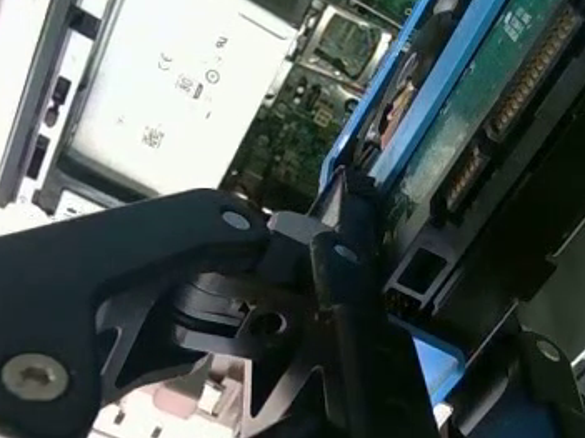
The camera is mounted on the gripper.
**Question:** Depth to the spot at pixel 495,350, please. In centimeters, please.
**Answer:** 12.2 centimeters

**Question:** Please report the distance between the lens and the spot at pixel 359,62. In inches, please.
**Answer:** 18.1 inches

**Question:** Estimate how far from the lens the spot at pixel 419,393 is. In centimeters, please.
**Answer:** 8.4 centimeters

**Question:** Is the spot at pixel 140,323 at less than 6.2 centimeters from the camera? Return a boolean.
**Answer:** false

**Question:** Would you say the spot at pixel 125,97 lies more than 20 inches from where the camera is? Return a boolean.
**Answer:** false

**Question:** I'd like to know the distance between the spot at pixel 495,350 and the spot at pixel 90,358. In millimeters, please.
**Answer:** 78 millimeters

